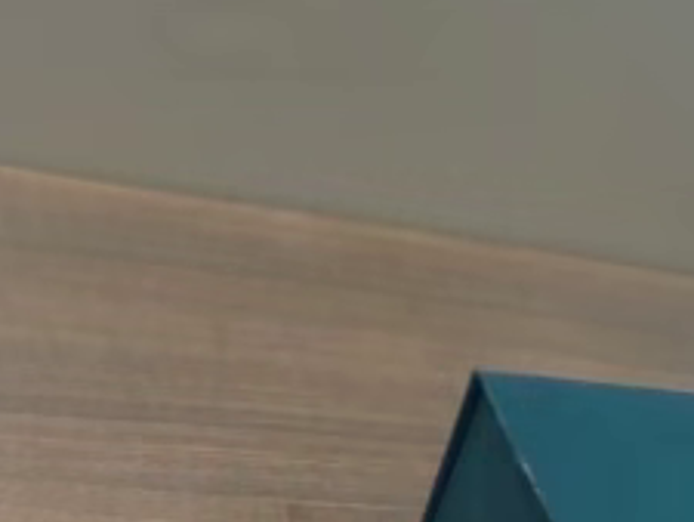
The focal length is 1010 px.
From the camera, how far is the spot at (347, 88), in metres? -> 0.607 m.
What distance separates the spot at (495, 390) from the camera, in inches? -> 13.1 in.
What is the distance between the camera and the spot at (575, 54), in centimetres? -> 61.4 cm.
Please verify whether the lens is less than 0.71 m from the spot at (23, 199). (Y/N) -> Y.
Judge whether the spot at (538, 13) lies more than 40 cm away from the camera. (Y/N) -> Y.
